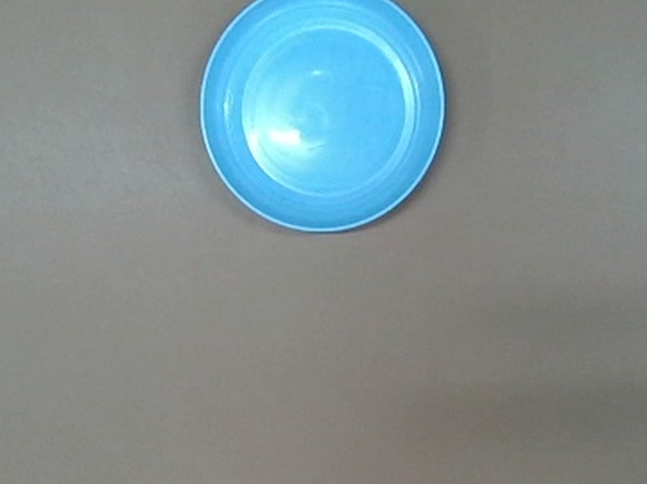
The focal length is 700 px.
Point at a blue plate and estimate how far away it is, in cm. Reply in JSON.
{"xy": [323, 94], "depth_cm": 58.2}
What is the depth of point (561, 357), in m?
0.61
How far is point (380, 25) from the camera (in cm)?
56.3
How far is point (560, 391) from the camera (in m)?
0.62
